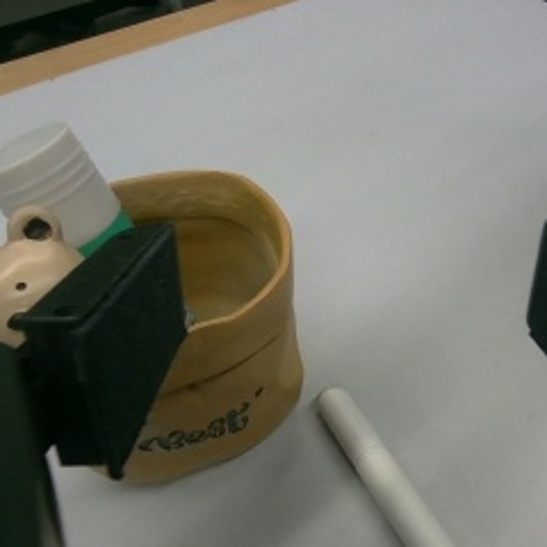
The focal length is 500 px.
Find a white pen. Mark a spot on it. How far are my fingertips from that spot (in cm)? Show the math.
Where the fingertips would meet: pixel (345, 252), depth: about 10.8 cm
White pen: pixel (377, 468), depth: about 16.2 cm
Forward = object depth - fingertip depth = 16.2 - 10.8 = 5.4 cm
Right of the fingertips: about 1.3 cm
Down from the fingertips: about 6.8 cm
Total distance = sqrt(forward^2 + right^2 + down^2) = sqrt(5.4^2 + 1.3^2 + 6.8^2) = 8.8 cm
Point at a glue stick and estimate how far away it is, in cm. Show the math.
Pixel: (51, 176)
Opposite edges: (12, 139), (83, 245)
Apparent size = sqrt((83 - 12)^2 + (245 - 139)^2) = 128 px
Real size: about 3.2 cm
Depth = focal length * real size / apparent size = 500 * 3.2 / 128 = 12.5 cm
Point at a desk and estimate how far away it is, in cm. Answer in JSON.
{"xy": [477, 137], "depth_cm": 30.6}
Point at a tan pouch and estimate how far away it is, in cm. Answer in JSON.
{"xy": [233, 343], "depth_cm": 12.6}
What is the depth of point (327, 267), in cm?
23.6
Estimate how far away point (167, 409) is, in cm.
13.3
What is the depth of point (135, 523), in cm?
16.2
